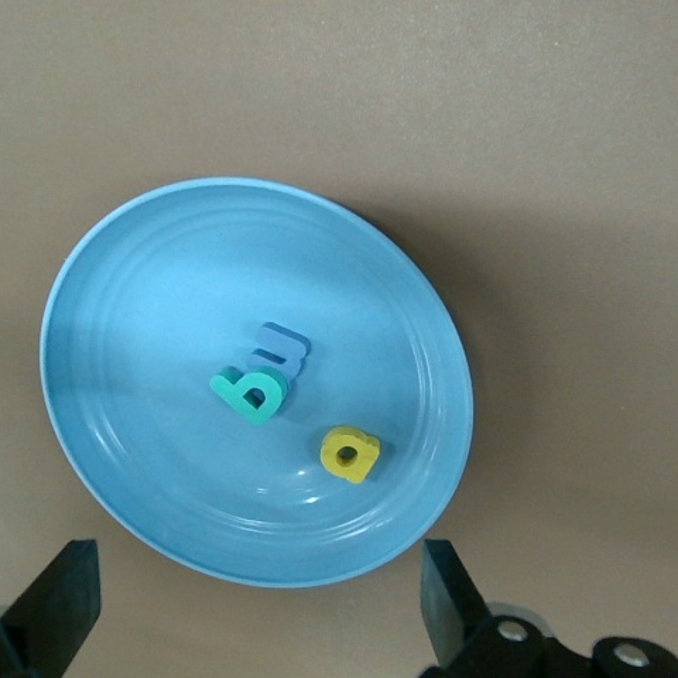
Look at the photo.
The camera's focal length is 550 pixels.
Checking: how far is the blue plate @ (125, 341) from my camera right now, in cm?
26.4 centimeters.
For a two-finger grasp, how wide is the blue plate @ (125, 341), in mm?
194 millimeters.
